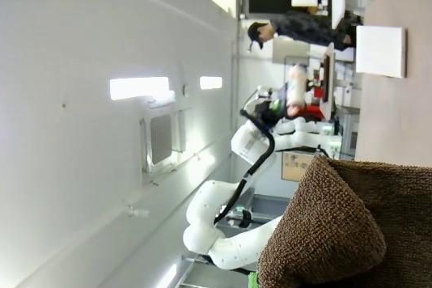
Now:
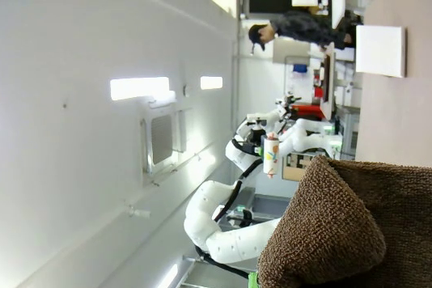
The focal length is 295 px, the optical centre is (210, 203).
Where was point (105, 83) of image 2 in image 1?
[104, 83]
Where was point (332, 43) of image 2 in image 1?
[331, 43]
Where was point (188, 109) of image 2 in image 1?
[188, 109]
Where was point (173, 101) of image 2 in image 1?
[172, 101]
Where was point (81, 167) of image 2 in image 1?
[80, 166]
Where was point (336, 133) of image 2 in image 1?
[335, 133]
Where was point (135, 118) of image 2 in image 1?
[134, 118]
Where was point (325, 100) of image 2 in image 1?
[325, 101]
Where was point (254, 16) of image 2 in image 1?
[254, 16]
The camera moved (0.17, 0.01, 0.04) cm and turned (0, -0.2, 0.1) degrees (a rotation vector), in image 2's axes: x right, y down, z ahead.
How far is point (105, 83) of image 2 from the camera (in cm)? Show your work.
Match in image 1: (104, 83)
Lens distortion: too large to triangulate
Estimated depth ≈ 223.5 cm
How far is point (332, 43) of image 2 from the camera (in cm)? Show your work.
Match in image 1: (331, 43)
Lens distortion: too large to triangulate
Estimated depth ≈ 184.5 cm
